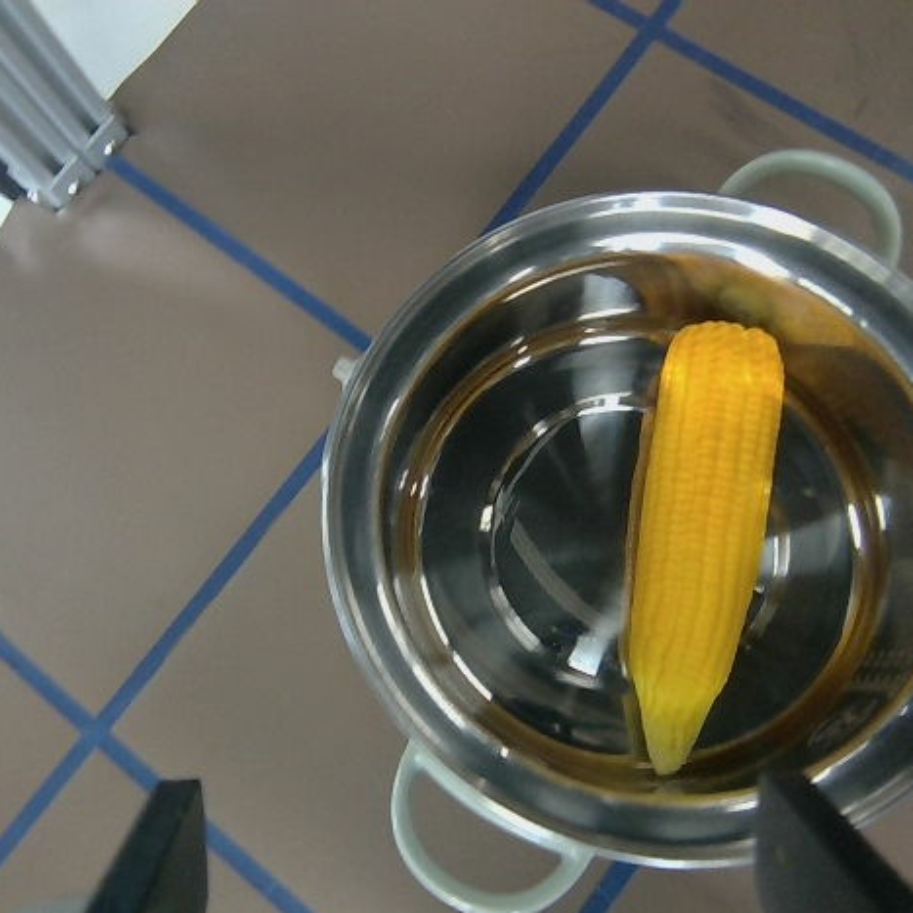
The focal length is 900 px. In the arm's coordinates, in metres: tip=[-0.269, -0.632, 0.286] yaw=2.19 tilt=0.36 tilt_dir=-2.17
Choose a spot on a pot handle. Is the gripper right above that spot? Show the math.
Pot handle: pixel (472, 900)
Where the gripper would land: (498, 741)
Offset right in the picture ≈ -0.011 m
Offset up in the picture ≈ -0.053 m
Picture right, in the arm's axes = (cos(yaw), sin(yaw)) = (cos(2.19), sin(2.19)) = (-0.580, 0.814)
Picture up, in the arm's axes = (-sin(yaw), cos(yaw)) = (-0.814, -0.580)
Move = offset right × picture right + offset up × picture up = -0.011 × (-0.580, 0.814) + (-0.053) × (-0.814, -0.580) = (0.050, 0.022) m
Goal = tip + move = (-0.269, -0.632) + (0.050, 0.022) = (-0.219, -0.610) m
Distance to move = √(0.050² + 0.022²) = 0.055 m
Lined up (within 0.02 m)? 0.055 ≥ 0.02, so no
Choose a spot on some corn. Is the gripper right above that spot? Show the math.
Corn: pixel (706, 464)
Where the gripper would land: (498, 741)
Offset right in the picture ≈ 0.085 m
Offset up in the picture ≈ 0.102 m
Picture right, in the arm's axes = (cos(yaw), sin(yaw)) = (cos(2.19), sin(2.19)) = (-0.580, 0.814)
Picture up, in the arm's axes = (-sin(yaw), cos(yaw)) = (-0.814, -0.580)
Move = offset right × picture right + offset up × picture up = 0.085 × (-0.580, 0.814) + 0.102 × (-0.814, -0.580) = (-0.132, 0.010) m
Goal = tip + move = (-0.269, -0.632) + (-0.132, 0.010) = (-0.401, -0.622) m
Distance to move = √((-0.132)² + 0.010²) = 0.132 m
Lined up (within 0.02 m)? 0.132 ≥ 0.02, so no
